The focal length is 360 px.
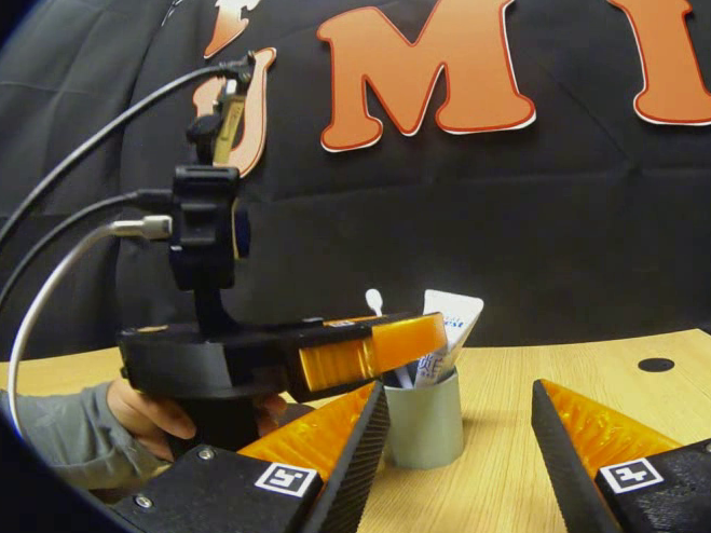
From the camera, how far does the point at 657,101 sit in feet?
0.919

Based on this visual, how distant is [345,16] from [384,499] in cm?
72.7

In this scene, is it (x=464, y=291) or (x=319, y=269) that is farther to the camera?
(x=319, y=269)

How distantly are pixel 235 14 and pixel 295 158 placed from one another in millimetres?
505

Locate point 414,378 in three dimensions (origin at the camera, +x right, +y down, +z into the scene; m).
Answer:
(0.039, 0.093, 0.239)

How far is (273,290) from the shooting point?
0.692 m

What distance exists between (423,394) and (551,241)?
334 millimetres

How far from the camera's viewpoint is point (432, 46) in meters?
0.412

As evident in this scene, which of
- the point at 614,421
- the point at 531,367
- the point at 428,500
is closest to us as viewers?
the point at 614,421

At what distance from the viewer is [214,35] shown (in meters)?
0.630

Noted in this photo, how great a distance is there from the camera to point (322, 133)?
1.773 ft

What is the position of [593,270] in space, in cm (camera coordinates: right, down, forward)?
(33.5, 1.2, 41.0)

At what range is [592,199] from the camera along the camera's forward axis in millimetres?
382

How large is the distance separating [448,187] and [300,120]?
295 mm

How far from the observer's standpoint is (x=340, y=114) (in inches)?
20.24

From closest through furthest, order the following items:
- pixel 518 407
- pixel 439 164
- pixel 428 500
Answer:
pixel 428 500 < pixel 518 407 < pixel 439 164

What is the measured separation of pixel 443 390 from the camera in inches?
9.32

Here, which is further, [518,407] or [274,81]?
[274,81]

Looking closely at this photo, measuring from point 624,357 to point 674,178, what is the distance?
0.975 feet

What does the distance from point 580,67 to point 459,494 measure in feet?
1.864

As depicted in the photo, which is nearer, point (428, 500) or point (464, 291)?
point (428, 500)

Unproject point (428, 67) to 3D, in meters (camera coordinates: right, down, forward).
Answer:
(0.089, -0.331, 0.425)

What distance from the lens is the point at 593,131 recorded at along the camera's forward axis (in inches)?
13.76
